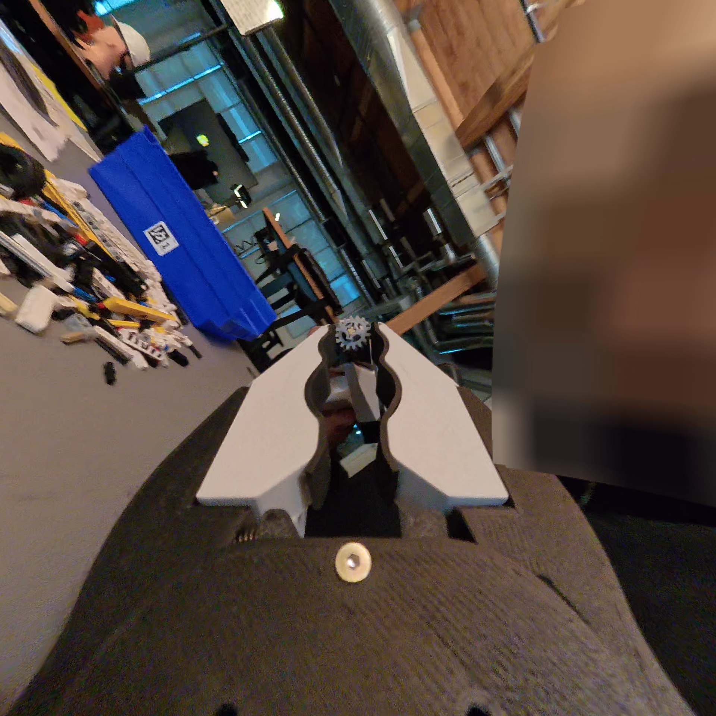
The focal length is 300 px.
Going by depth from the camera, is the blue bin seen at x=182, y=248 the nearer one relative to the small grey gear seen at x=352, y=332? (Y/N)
N
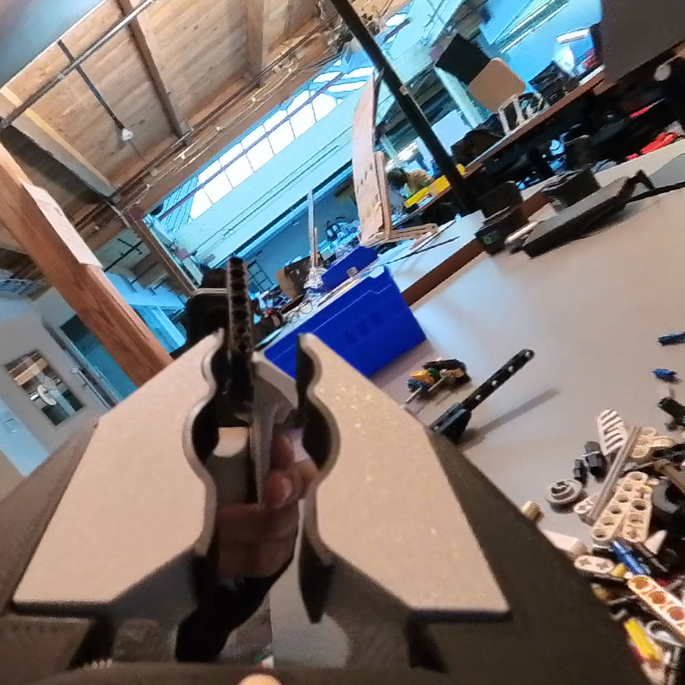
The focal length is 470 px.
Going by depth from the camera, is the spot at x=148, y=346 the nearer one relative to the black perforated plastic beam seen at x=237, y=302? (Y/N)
N
